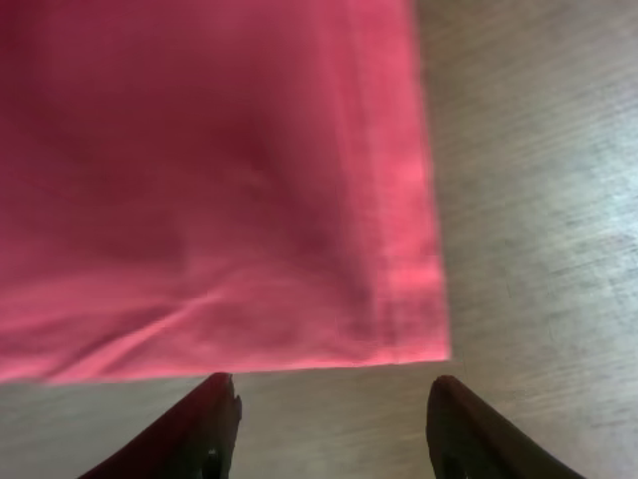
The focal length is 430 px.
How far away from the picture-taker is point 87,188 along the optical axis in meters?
0.12

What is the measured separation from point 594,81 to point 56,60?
0.390 ft

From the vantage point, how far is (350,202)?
108 mm

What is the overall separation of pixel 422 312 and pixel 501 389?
39 millimetres

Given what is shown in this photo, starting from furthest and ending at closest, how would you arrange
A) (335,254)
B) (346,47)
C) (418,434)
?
(418,434), (335,254), (346,47)

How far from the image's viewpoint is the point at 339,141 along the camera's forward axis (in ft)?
0.33

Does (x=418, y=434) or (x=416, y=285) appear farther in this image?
(x=418, y=434)

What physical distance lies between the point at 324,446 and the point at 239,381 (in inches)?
1.61

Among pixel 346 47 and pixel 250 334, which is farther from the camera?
pixel 250 334

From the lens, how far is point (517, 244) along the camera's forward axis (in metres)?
0.11

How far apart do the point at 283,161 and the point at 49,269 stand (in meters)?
0.08

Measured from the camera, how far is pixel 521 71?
0.09 metres

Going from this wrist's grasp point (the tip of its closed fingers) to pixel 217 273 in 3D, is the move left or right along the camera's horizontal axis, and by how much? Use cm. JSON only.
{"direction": "left", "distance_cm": 3.1}

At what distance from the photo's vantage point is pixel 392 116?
96 mm

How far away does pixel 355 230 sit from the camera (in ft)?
0.36

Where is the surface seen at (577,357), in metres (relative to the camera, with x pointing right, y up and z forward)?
(0.075, -0.034, 0.122)

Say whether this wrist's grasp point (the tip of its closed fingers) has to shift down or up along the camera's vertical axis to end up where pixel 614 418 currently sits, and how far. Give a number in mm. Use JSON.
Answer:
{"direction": "down", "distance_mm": 21}

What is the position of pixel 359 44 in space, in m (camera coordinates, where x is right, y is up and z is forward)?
(0.009, 0.041, 0.090)

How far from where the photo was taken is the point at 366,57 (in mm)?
91

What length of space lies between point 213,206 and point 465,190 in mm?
64

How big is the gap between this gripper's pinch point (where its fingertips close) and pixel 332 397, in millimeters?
49

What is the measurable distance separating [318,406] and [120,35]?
0.12 metres

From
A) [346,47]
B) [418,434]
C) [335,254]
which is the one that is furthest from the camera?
[418,434]

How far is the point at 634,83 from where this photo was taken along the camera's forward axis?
8.7 centimetres

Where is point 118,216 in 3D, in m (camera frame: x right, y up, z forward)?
(-0.054, 0.006, 0.118)

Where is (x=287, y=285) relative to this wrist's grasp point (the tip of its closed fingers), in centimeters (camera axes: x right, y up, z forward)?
(-1.1, 2.2, 2.7)

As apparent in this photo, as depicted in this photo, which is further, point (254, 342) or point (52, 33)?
point (254, 342)
